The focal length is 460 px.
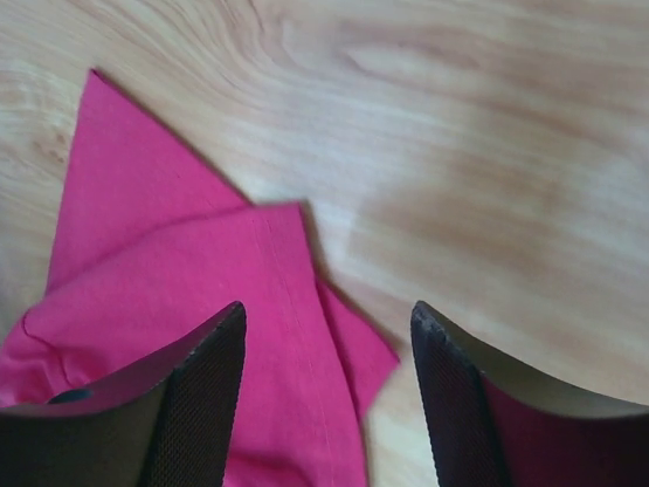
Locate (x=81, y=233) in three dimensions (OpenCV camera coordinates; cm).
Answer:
(-13.0, -0.5, 24.4)

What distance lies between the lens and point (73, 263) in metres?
0.253

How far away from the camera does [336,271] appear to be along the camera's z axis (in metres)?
0.193

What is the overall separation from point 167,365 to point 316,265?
107mm

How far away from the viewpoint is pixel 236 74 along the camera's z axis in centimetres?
18.3

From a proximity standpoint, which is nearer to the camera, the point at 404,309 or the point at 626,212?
the point at 626,212

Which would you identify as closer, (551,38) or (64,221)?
(551,38)

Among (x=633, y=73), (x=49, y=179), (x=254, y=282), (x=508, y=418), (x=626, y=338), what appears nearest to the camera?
(x=508, y=418)

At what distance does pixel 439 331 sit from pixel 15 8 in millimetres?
242

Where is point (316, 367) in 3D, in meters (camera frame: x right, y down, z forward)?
(-0.004, 0.057, 0.207)

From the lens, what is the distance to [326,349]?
20.1cm

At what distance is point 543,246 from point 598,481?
0.120 meters

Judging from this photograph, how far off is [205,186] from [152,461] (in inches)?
5.67

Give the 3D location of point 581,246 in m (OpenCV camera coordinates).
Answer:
(0.088, 0.001, 0.153)

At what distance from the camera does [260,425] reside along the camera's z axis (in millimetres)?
234

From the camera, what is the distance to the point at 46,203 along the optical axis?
0.251 metres

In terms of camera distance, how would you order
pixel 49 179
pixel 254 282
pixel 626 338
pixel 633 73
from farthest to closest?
pixel 49 179
pixel 254 282
pixel 626 338
pixel 633 73

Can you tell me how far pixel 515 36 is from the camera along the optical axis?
14.2 cm

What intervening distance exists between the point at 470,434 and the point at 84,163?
21.8 centimetres

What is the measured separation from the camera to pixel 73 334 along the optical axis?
0.249m

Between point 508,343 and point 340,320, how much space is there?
0.224 feet

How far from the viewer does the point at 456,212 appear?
0.544ft

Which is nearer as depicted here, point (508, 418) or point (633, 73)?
point (508, 418)
